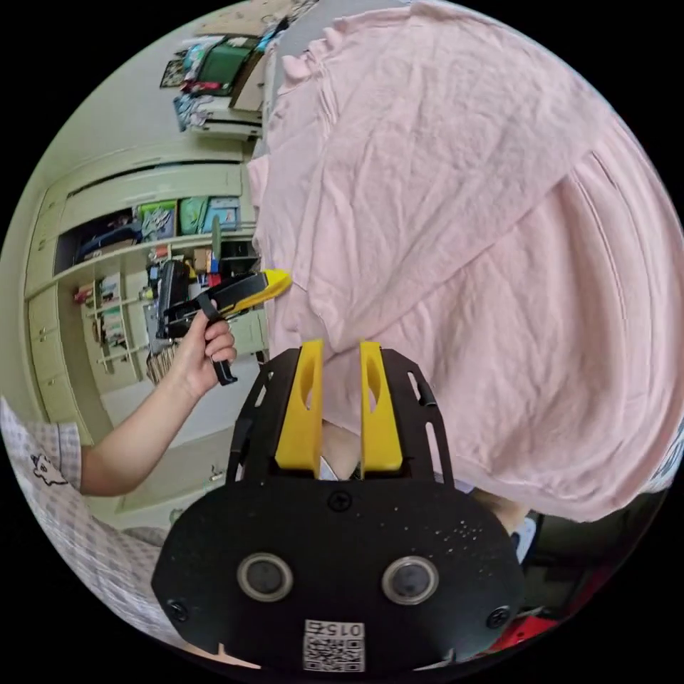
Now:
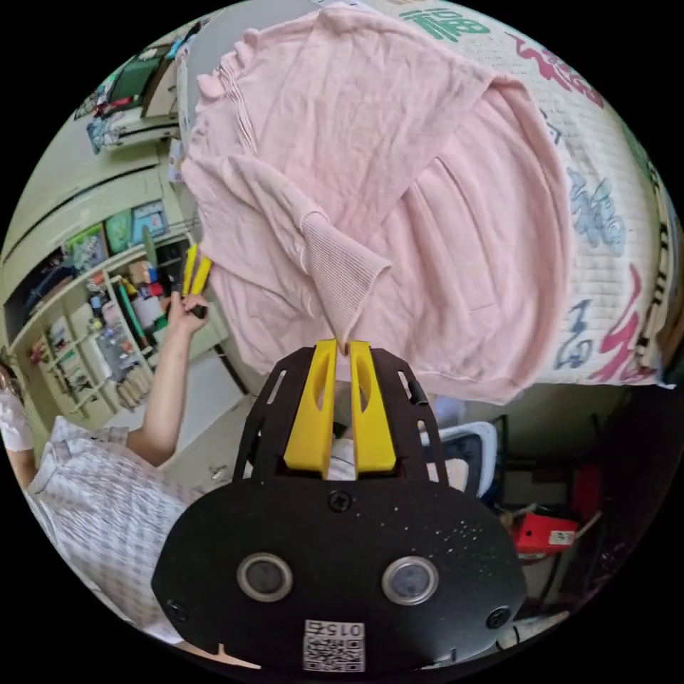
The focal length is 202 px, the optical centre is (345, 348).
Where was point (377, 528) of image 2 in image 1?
on the gripper
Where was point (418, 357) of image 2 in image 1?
[530, 466]
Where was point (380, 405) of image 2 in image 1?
moved
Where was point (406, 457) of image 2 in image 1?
on the gripper
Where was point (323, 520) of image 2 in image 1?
on the gripper
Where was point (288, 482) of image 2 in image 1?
on the gripper
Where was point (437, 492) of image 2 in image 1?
on the gripper
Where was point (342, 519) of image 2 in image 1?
on the gripper
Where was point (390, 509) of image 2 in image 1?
on the gripper
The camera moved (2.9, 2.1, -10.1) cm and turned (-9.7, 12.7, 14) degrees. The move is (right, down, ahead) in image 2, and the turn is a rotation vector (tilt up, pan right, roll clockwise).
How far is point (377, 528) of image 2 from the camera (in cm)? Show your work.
Match in image 1: it moves with the camera, so can't triangulate
Depth by eye ≈ 3.8 cm
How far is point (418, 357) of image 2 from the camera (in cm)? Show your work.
Match in image 1: (530, 466)
Lens distortion: too large to triangulate
Depth by eye ≈ 22.1 cm
